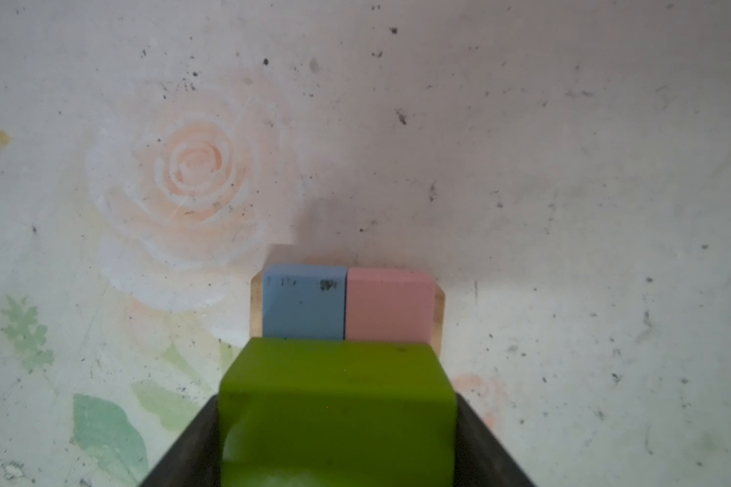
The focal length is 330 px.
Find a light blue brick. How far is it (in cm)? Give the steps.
Location: (303, 290)
Edges: (262, 299), (344, 303)
Apparent size = √((344 - 262)² + (303 - 299)²) = 82 px
Actual size ≈ 2.8 cm
Distance from the camera = focal length × actual size / apparent size = 330 × 2.8 / 82 = 11.3 cm
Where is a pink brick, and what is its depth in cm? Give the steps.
Location: (388, 296)
Edges: (345, 303), (433, 307)
Apparent size = √((433 - 345)² + (307 - 303)²) = 88 px
Actual size ≈ 2.9 cm
Distance from the camera = focal length × actual size / apparent size = 330 × 2.9 / 88 = 10.9 cm
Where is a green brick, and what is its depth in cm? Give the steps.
Location: (336, 416)
Edges: (219, 415), (455, 424)
Apparent size = √((455 - 219)² + (424 - 415)²) = 236 px
Actual size ≈ 6.0 cm
Distance from the camera = focal length × actual size / apparent size = 330 × 6.0 / 236 = 8.4 cm
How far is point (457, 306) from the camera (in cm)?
13.8
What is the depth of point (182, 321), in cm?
14.7
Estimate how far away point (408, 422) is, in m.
0.082
